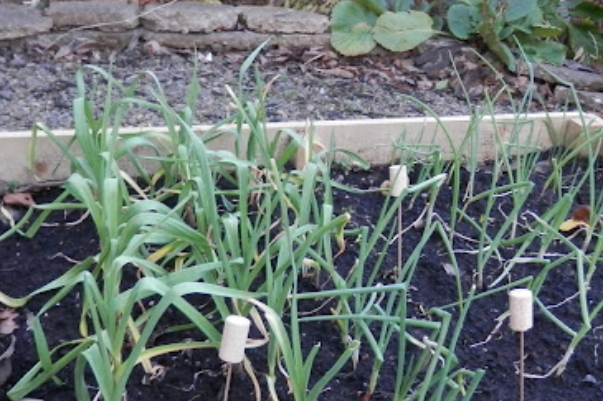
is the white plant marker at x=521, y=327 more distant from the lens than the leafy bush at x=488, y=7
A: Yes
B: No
B: No

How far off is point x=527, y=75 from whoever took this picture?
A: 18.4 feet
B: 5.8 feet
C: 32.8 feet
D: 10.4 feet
D: 10.4 feet

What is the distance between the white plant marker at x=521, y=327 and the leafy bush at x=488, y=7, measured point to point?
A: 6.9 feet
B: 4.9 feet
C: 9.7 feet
A: 6.9 feet

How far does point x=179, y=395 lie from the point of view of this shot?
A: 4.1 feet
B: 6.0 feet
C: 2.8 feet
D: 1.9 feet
A: 4.1 feet

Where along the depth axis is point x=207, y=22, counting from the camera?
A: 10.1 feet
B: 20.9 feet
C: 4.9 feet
A: 10.1 feet

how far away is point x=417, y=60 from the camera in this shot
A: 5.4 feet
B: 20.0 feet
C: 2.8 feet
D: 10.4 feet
D: 10.4 feet

